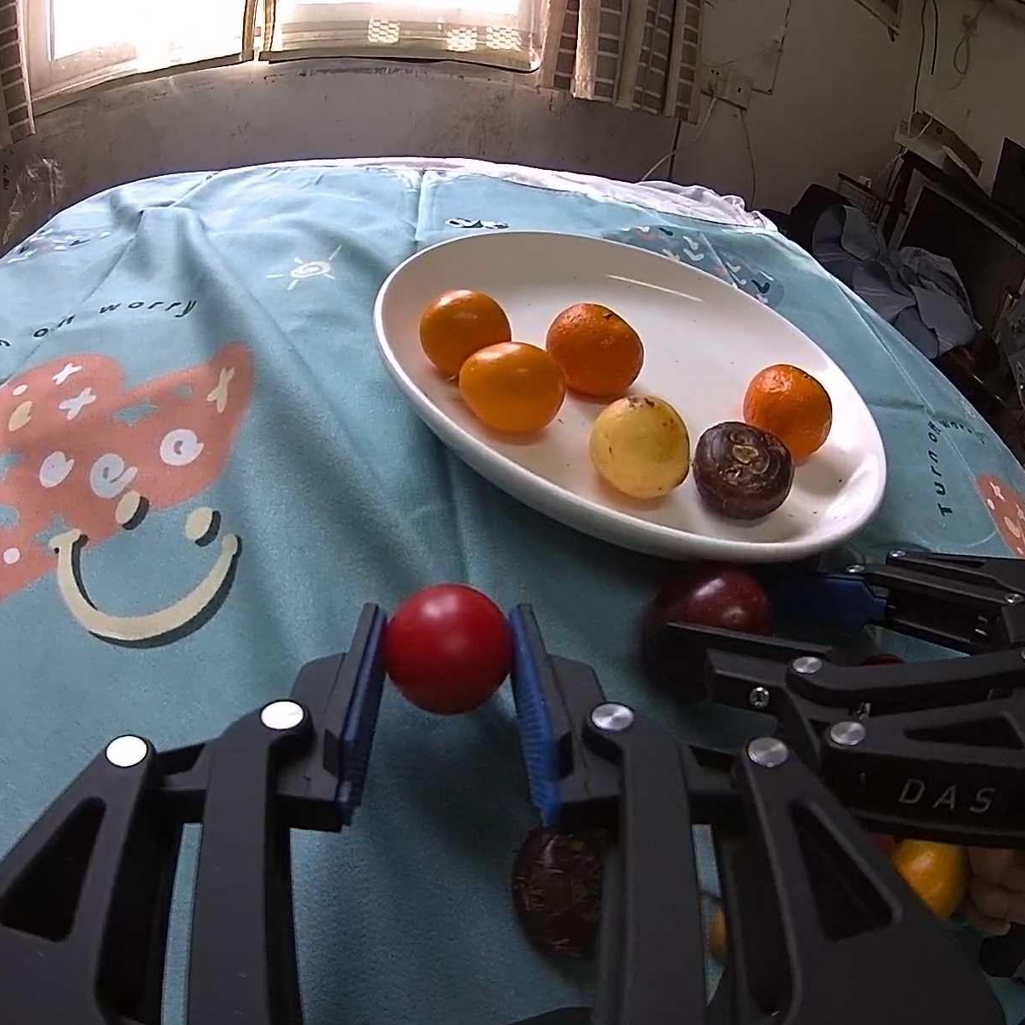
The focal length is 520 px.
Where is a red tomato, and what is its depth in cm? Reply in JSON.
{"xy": [448, 647], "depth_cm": 10.4}
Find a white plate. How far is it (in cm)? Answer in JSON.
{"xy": [835, 499], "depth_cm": 18.1}
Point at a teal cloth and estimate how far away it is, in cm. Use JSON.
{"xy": [104, 456], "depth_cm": 17.4}
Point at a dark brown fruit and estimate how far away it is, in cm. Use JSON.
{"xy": [742, 469], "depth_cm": 17.2}
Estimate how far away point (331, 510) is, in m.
0.158
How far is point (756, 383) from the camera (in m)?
0.207
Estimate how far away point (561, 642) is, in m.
0.149
